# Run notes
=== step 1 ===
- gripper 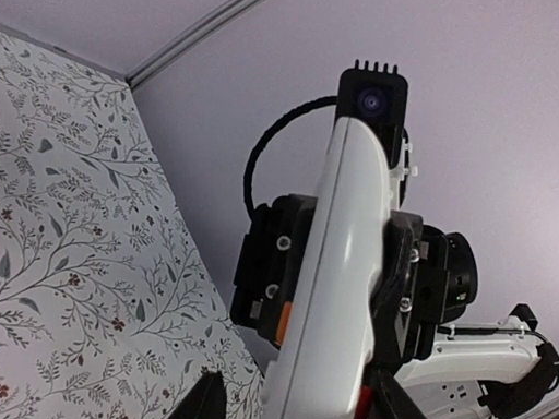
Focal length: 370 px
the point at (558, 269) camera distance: 55.1 cm
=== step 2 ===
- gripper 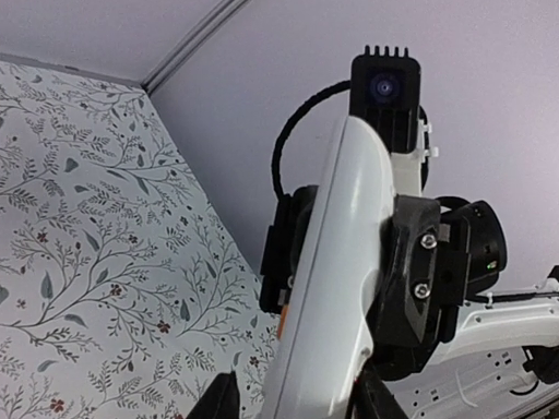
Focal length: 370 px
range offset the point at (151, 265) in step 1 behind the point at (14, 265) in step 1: 21.4 cm
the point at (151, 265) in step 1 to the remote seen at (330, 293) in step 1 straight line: 49.4 cm
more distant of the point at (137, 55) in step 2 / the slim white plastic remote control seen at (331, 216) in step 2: the point at (137, 55) in step 2
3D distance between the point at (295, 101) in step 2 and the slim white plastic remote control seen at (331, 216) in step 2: 62.6 cm
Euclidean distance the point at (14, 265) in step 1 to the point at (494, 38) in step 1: 81.9 cm
